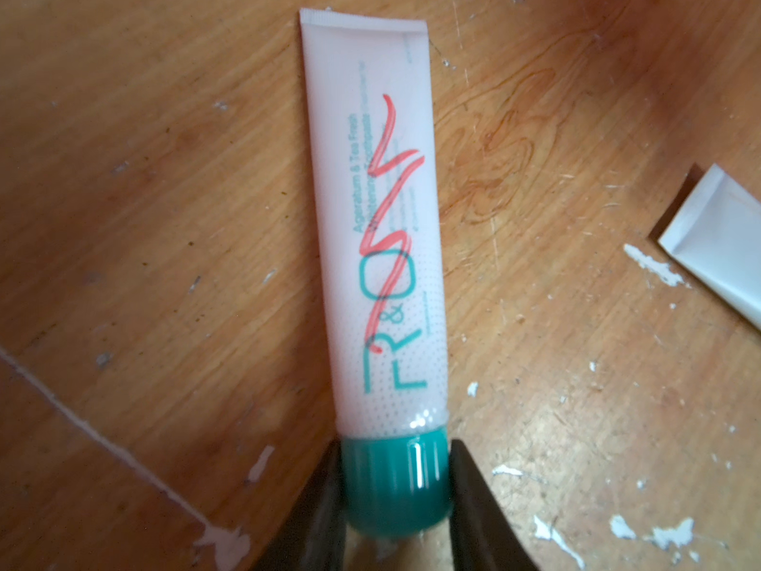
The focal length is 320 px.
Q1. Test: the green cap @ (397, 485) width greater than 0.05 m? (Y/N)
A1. N

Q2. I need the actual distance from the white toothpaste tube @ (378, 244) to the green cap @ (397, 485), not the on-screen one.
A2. I get 5.8 cm.

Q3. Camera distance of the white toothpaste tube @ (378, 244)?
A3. Depth: 9.2 cm.

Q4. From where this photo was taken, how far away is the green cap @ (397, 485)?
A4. Maybe 7.8 cm.

